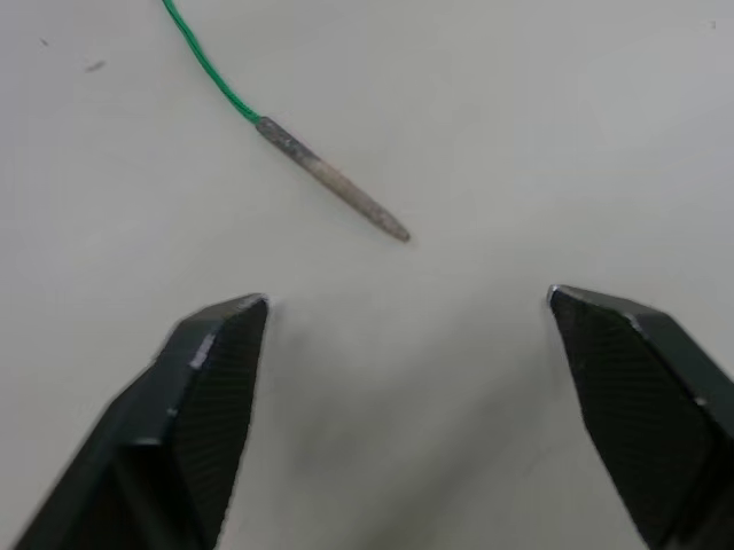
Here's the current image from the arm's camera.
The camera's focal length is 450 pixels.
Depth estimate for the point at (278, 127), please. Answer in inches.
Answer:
Maybe 5 inches.
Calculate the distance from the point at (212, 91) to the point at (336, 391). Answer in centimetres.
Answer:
Just about 9 centimetres.
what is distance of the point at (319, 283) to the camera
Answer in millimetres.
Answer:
About 111 millimetres.
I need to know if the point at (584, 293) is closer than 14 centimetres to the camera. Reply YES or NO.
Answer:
YES.
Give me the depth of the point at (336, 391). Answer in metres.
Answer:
Somewhere near 0.10 metres.
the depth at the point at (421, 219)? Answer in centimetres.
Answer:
The camera is 11 centimetres from the point at (421, 219).
